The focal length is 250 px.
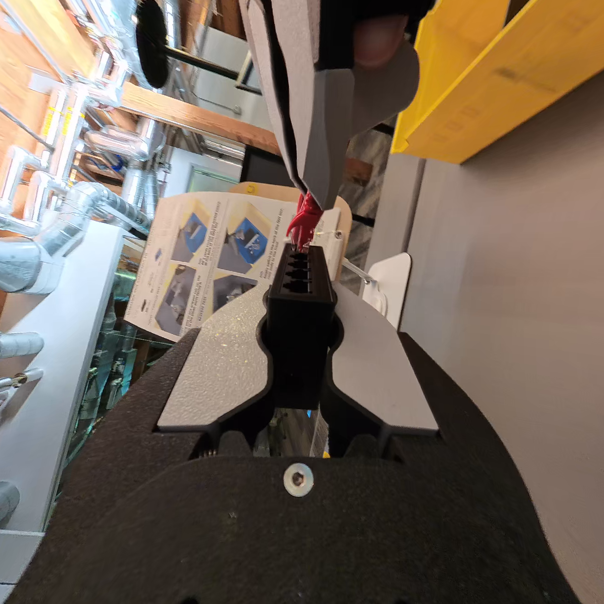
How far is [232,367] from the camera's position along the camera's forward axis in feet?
0.256

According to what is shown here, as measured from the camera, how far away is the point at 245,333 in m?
0.091

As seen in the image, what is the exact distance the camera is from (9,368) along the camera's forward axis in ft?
7.522

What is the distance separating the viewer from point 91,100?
2306 millimetres

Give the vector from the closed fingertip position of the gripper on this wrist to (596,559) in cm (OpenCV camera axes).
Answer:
(18.3, 16.8, 1.3)

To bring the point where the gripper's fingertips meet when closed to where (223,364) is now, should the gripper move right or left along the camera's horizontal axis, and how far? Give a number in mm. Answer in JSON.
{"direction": "left", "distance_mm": 23}

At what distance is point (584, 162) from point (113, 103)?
3.323 metres

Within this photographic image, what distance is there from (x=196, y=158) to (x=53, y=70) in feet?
5.640

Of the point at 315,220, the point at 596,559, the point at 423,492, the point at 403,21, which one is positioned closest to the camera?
the point at 423,492

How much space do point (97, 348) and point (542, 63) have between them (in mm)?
4002

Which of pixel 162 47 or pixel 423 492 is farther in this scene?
pixel 162 47

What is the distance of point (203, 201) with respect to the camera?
47.4 cm

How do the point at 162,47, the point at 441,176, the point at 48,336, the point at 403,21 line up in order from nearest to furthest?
the point at 403,21 < the point at 441,176 < the point at 162,47 < the point at 48,336

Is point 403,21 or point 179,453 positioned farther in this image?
point 403,21

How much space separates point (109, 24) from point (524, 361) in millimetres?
3376

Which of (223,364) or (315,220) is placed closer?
(223,364)

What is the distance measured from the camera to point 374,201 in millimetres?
2714

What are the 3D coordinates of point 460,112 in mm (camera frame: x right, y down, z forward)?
(173, -208, 278)

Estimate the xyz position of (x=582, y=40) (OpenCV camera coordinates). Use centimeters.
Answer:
(21.7, -20.2, 19.6)

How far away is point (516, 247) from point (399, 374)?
0.271 meters

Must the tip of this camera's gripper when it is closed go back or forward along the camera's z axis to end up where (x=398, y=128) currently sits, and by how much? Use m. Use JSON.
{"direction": "forward", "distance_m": 0.221}

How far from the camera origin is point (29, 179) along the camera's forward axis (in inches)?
93.75

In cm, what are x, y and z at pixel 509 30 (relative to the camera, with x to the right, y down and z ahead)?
(16.0, -21.0, 19.6)

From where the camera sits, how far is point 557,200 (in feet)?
0.749

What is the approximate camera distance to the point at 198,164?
389.7 centimetres

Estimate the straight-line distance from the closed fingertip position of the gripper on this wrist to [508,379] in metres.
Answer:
0.226

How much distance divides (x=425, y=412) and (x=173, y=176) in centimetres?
465.1
